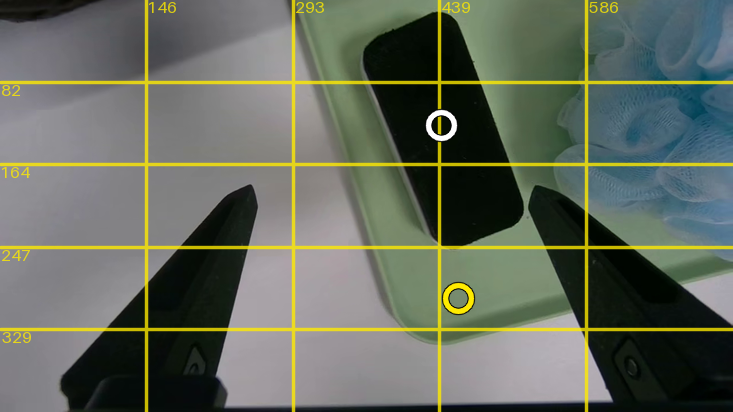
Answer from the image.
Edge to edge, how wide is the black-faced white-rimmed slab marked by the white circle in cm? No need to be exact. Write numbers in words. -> Six centimetres
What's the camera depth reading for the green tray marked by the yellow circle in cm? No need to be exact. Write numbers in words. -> Twenty-five centimetres
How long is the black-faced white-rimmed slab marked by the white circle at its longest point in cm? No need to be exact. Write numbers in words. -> Twelve centimetres
